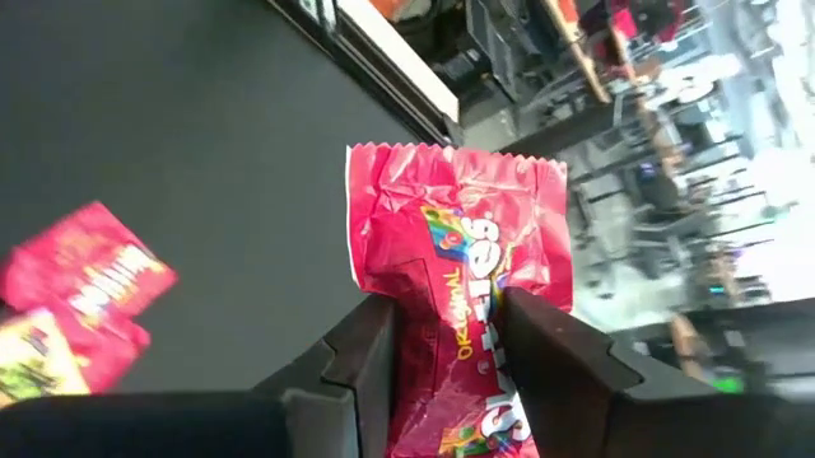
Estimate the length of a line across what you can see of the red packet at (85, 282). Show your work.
Real size ≈ 6.6 cm
Edge pixels: (38, 235), (116, 313)
Size in the image = √((116 - 38)² + (313 - 235)²) = 110 px
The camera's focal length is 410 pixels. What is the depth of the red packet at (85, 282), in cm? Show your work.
Depth = focal length × real size / size in the image = 410 × 6.6 / 110 = 24.6 cm
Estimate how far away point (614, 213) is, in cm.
419.0
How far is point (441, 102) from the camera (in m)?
0.724
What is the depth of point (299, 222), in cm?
41.9
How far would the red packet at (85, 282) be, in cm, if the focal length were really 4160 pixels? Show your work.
Depth = focal length × real size / size in the image = 4160 × 6.6 / 110 = 249.6 cm
